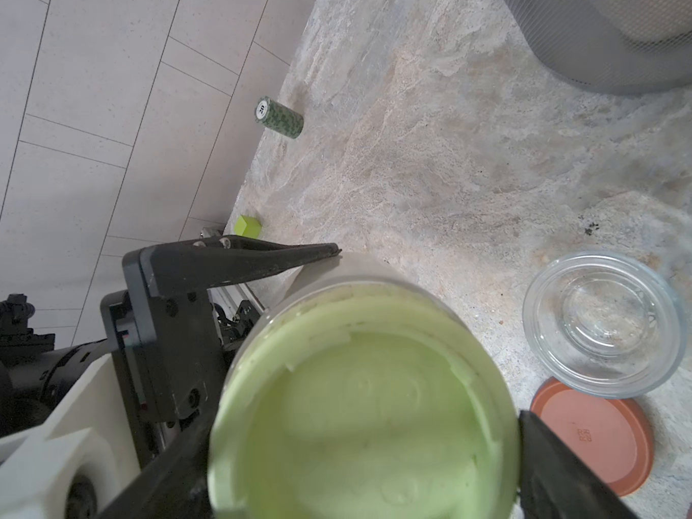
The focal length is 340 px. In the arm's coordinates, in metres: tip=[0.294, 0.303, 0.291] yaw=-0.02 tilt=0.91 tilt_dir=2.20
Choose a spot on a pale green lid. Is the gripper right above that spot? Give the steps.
Pale green lid: pixel (361, 410)
Going straight down, the gripper lands at: (369, 424)
Gap right in the picture ≈ 0.000 m
Gap up in the picture ≈ 0.004 m
Picture right, in the arm's axes = (cos(yaw), sin(yaw)) = (cos(-0.02), sin(-0.02)) = (1.000, -0.020)
Picture up, in the arm's axes = (-sin(yaw), cos(yaw)) = (0.020, 1.000)
Move = gap right × picture right + gap up × picture up = 0.000 × (1.000, -0.020) + 0.004 × (0.020, 1.000) = (0.000, 0.004) m
New position = tip + move = (0.294, 0.303) + (0.000, 0.004) = (0.294, 0.307) m
Length of the move = √(0.000² + 0.004²) = 0.004 m
Lined up (within 0.02 m)? 0.004 < 0.02, so yes
